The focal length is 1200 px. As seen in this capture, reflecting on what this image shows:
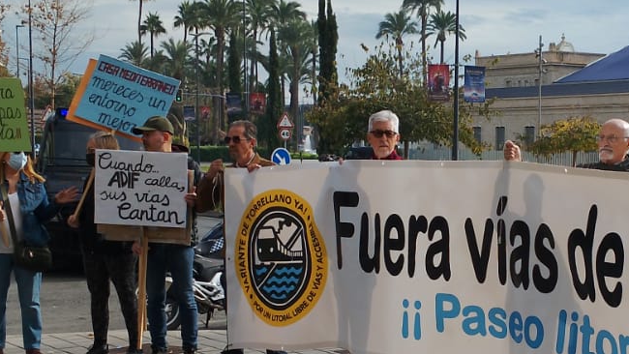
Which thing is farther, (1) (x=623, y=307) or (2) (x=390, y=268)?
(2) (x=390, y=268)

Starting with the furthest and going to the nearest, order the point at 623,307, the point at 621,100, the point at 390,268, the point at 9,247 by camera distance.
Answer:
the point at 621,100 > the point at 9,247 > the point at 390,268 > the point at 623,307

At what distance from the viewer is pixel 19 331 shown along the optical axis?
479 inches

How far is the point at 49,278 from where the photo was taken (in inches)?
672

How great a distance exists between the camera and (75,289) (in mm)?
15784

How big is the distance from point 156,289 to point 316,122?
5156 centimetres

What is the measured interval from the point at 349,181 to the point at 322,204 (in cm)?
33

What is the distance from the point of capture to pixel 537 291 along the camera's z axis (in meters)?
6.53

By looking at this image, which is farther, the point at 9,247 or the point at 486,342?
the point at 9,247

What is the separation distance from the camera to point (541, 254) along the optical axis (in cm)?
650

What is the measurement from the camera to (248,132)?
9.25 m

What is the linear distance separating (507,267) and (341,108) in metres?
50.4

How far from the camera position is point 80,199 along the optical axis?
393 inches

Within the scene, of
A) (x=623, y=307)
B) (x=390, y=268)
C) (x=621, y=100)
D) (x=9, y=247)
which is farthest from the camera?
(x=621, y=100)

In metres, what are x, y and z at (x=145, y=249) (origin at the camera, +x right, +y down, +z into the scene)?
(-1.31, 0.57, 9.57)

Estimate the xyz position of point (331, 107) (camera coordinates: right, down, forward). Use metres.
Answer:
(0.87, -3.36, 59.18)

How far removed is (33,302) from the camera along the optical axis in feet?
32.7

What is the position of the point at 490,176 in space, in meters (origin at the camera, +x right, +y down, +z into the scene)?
(1.03, -0.01, 6.95)

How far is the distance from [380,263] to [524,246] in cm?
140

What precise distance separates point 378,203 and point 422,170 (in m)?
0.48

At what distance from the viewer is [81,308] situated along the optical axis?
14.1 meters

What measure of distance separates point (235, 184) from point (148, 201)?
0.86m

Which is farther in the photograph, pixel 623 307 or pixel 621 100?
pixel 621 100
